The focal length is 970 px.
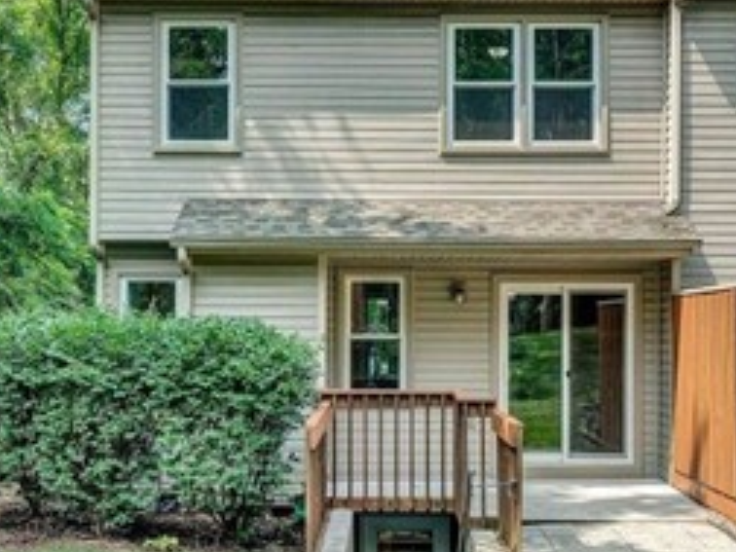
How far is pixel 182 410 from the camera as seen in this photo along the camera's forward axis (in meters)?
8.09

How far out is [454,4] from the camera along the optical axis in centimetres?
1092

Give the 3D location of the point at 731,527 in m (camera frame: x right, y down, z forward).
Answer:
(3.06, 2.12, 7.99)

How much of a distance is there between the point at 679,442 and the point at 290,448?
3945 millimetres

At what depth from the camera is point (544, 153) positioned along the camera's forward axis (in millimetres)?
10927

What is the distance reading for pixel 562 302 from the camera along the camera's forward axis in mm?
10931

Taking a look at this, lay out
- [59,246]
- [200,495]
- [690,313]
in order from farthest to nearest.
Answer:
[59,246]
[690,313]
[200,495]

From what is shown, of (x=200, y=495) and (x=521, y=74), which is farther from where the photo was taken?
(x=521, y=74)

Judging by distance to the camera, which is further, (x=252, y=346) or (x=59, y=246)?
(x=59, y=246)

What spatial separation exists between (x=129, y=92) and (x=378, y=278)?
344cm

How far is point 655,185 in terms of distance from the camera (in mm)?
10895

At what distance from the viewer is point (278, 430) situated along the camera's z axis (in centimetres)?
823

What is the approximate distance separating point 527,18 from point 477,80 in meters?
0.87

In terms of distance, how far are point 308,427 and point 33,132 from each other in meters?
19.4

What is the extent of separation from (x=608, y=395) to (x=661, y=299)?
1.23m

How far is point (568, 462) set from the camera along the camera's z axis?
1079 cm

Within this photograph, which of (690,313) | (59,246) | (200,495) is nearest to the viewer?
(200,495)

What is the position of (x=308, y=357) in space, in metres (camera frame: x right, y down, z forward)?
(-0.51, 0.72, 8.41)

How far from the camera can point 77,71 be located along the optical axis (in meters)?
24.9

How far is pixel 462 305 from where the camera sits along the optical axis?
10.9 m

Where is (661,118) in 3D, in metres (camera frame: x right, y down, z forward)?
(3.30, -1.76, 10.89)

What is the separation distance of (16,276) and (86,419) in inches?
539

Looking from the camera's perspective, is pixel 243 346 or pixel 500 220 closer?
pixel 243 346
